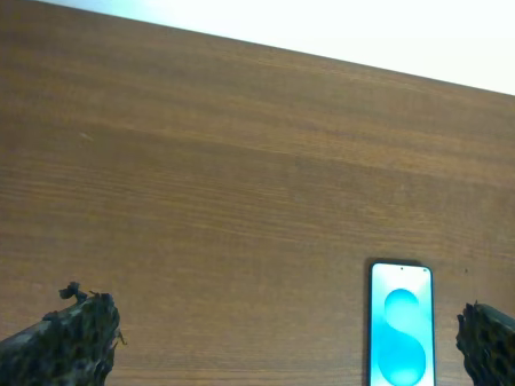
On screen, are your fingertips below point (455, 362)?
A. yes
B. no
B.
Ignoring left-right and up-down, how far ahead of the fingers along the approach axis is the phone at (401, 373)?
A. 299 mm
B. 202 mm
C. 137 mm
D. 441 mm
B.
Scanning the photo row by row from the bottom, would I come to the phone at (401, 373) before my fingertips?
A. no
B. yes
B.
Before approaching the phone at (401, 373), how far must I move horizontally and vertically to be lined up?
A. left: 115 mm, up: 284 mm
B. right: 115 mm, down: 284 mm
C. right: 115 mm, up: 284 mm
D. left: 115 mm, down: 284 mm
B.
